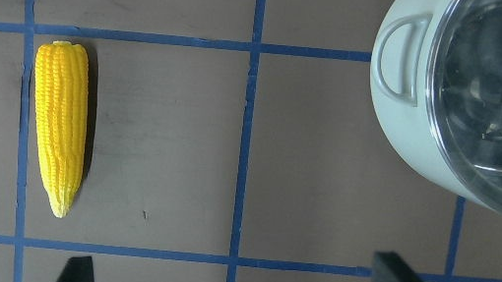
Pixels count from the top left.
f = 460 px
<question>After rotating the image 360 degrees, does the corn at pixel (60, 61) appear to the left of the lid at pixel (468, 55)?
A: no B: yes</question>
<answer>B: yes</answer>
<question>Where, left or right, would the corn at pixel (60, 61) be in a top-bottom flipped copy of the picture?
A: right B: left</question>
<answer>B: left</answer>
